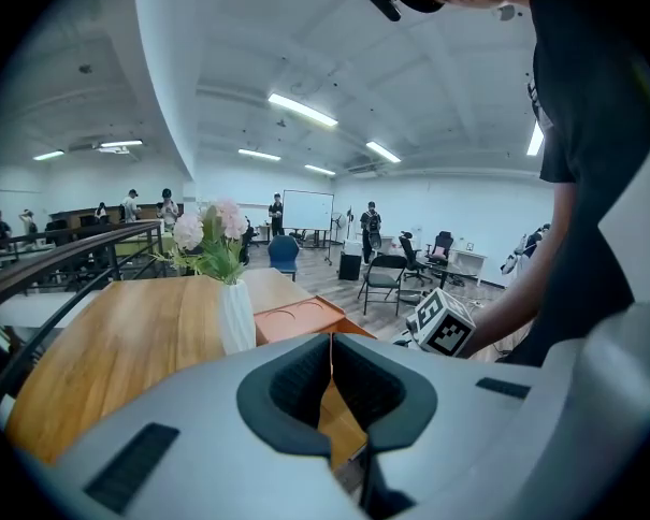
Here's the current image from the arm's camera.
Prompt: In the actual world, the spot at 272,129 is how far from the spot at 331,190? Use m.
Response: 3.49 m

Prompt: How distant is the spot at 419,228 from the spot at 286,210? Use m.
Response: 4.10 m

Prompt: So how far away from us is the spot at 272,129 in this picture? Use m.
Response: 3.60 m

